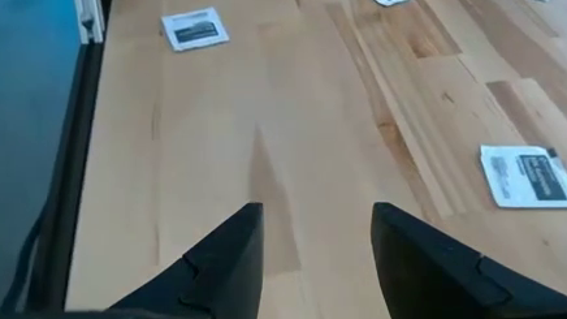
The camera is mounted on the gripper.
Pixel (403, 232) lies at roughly 8.5 cm from the camera.
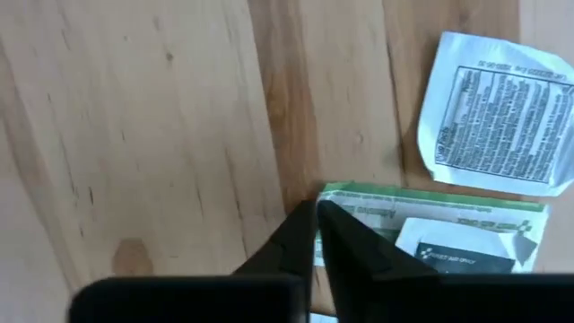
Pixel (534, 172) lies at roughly 9.3 cm from the camera.
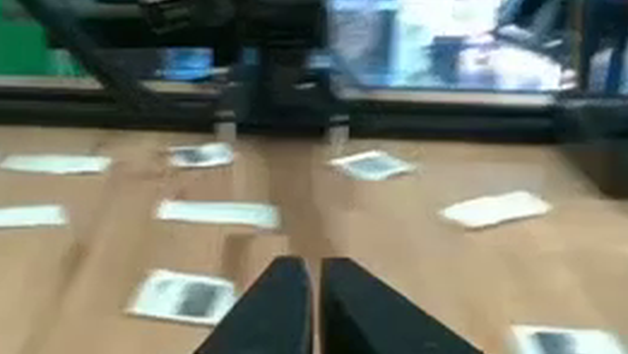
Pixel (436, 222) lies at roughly 58.2 cm from the camera.
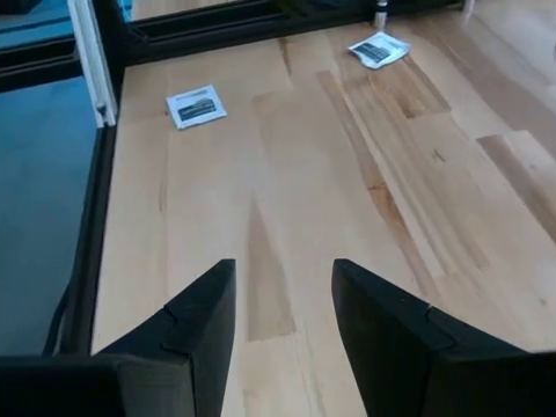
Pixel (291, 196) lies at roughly 29.8 cm from the camera.
